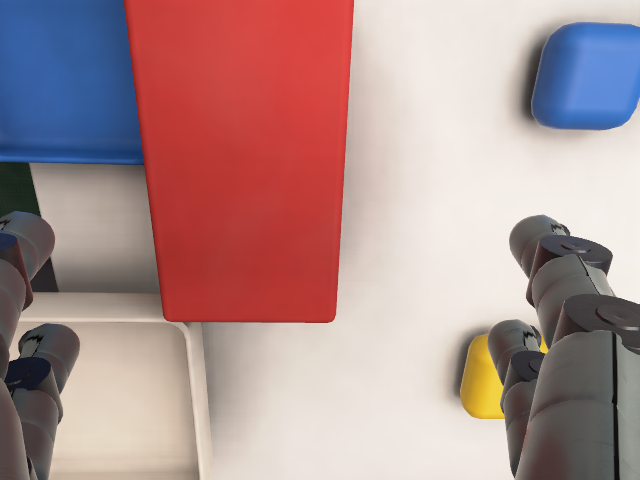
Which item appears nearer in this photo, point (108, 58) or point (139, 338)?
point (108, 58)

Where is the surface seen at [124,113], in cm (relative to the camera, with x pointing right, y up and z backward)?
(-9.7, 6.3, -21.5)

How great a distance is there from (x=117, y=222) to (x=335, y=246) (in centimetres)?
13.1

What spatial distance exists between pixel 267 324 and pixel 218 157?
133mm

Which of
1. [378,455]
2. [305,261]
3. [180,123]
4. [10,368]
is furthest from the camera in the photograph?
[378,455]

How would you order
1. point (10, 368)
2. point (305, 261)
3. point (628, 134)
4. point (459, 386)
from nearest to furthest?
point (10, 368) < point (305, 261) < point (628, 134) < point (459, 386)

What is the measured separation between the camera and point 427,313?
0.272m

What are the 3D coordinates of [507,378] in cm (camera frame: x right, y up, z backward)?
(5.4, -4.0, -12.4)

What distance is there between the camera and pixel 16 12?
0.196m

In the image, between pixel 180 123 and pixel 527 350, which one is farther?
pixel 180 123

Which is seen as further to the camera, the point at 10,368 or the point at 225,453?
the point at 225,453

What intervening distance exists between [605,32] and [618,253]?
13.3 cm

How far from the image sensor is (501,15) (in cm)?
20.7

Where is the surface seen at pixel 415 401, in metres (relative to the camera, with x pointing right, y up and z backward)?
(0.066, -0.112, -0.300)

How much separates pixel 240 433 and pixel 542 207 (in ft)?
0.810

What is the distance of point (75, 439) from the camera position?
0.266 m

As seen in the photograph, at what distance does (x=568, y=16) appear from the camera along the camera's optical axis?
0.209 m

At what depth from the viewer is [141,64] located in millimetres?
154

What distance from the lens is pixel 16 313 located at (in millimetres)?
88

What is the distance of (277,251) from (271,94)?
0.064 metres

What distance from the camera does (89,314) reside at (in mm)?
207

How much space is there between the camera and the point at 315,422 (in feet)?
0.997

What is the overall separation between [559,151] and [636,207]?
6.2 cm
